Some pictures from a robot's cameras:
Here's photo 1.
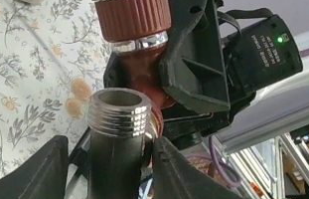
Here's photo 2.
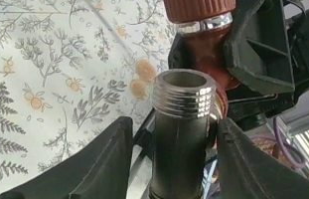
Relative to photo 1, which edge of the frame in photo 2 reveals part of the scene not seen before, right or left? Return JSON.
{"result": "left"}
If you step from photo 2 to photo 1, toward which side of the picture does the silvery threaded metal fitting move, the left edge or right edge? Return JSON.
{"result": "left edge"}
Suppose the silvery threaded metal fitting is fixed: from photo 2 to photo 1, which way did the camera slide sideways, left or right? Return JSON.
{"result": "right"}
